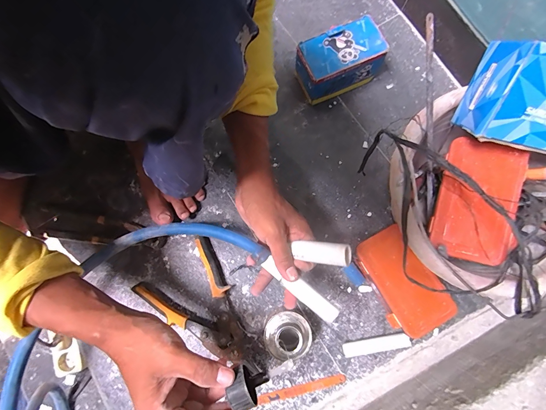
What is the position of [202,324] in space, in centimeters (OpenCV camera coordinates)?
(-11.0, 18.7, 46.0)

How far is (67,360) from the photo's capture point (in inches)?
24.55

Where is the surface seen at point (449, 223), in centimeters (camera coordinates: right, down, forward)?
(21.4, 2.2, 35.8)

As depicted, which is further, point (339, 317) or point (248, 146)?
point (339, 317)

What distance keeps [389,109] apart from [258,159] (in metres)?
0.313

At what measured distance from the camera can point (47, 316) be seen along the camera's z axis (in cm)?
29.7

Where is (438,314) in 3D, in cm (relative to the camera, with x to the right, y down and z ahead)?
(22.4, 14.8, 40.0)

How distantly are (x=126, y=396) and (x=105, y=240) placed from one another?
0.247 meters

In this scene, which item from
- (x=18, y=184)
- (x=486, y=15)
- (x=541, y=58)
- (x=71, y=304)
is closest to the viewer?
(x=541, y=58)

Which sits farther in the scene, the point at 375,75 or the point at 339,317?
the point at 375,75

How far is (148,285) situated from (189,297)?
0.231 ft

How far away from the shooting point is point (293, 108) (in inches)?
21.72

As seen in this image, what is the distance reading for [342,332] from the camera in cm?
46.4

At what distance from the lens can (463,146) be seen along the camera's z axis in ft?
1.169

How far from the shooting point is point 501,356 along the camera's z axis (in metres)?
0.380

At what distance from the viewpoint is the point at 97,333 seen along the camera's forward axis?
30.4cm

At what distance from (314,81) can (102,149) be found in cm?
40.3

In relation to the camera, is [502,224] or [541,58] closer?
[541,58]

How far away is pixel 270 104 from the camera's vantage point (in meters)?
0.365

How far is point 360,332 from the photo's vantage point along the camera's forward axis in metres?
0.462

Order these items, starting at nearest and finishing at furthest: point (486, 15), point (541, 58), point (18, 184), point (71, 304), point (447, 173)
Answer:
point (541, 58)
point (71, 304)
point (447, 173)
point (486, 15)
point (18, 184)

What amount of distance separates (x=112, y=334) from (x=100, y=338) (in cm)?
1.2

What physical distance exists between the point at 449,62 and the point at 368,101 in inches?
6.42
